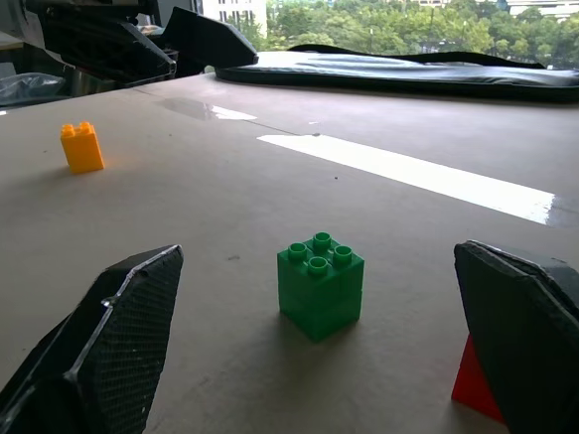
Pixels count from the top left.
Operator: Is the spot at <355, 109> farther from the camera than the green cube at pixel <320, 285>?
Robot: yep
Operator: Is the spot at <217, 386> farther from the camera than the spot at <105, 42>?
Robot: nope
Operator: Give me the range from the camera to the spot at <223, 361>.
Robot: 18.5 cm
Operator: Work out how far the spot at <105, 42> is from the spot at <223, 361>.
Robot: 17.6 cm
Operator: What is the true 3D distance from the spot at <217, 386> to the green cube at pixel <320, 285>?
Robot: 6.4 cm
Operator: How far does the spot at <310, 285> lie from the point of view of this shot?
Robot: 18.2 cm
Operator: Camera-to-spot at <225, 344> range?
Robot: 19.5 cm
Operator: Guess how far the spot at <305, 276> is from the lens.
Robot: 18.5 cm
